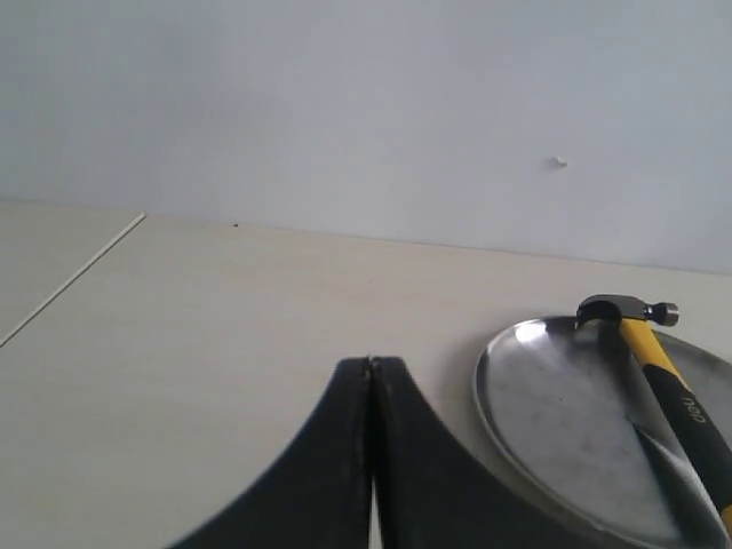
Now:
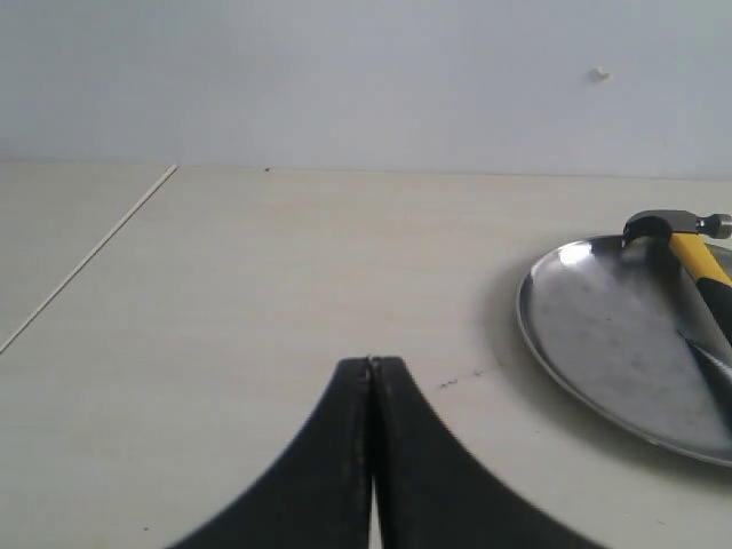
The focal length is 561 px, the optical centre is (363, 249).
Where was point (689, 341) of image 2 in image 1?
[635, 426]
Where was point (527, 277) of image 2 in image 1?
[484, 352]
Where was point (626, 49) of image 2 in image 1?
[583, 143]
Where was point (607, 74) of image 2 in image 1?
[566, 163]
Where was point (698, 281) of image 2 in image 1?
[644, 367]
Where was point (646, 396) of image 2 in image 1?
[594, 480]
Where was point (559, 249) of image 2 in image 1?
[516, 327]
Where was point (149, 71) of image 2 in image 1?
[127, 122]
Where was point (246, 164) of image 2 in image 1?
[215, 218]
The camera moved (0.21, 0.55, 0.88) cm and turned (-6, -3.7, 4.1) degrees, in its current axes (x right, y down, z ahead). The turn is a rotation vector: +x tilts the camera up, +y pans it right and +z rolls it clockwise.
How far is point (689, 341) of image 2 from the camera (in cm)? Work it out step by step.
Match in image 1: (635, 426)
Lens distortion: small
Without the rotation = (635, 426) rotated by (6, 3.7, -4.1) degrees = (684, 347)
Disparity in y = 347 - 341 = 6 px, too small to triangulate
Depth by eye ~ 44.1 cm
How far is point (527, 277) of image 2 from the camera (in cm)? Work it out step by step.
Match in image 1: (484, 352)
Lens distortion: small
Without the rotation = (484, 352) rotated by (6, 3.7, -4.1) degrees = (526, 283)
Disparity in y = 283 - 277 = 6 px, too small to triangulate
Depth by eye ~ 49.6 cm
